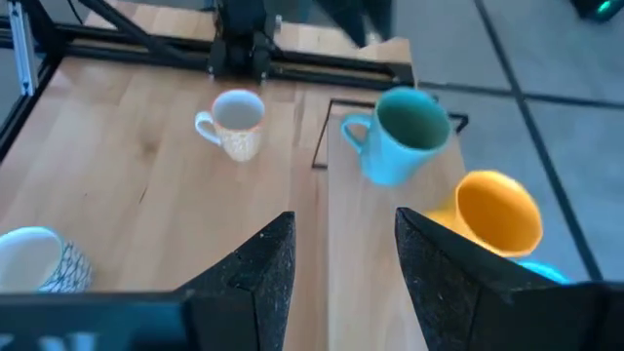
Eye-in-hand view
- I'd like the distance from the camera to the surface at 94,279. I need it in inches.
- Approx. 17.5 in
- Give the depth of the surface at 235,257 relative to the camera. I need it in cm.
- Approx. 7.1 cm
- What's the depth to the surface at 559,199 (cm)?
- Approx. 160.5 cm
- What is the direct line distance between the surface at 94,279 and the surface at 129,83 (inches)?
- Approx. 14.8 in
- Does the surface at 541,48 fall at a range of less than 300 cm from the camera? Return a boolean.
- True
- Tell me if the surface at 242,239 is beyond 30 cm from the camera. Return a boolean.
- True
